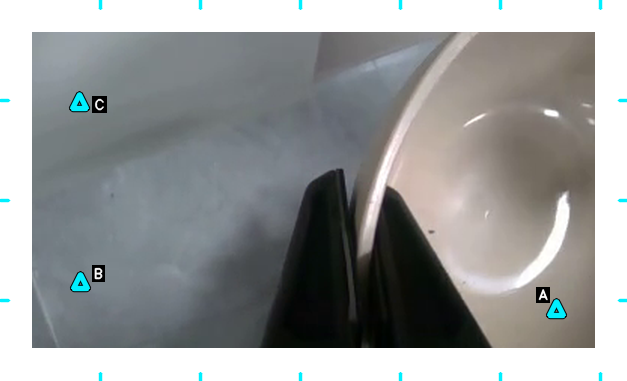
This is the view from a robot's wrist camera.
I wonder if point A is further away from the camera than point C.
no
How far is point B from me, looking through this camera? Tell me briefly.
The camera sees point B at a depth of 0.675 meters.
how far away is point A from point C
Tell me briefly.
From point C to point A it is 0.350 meters.
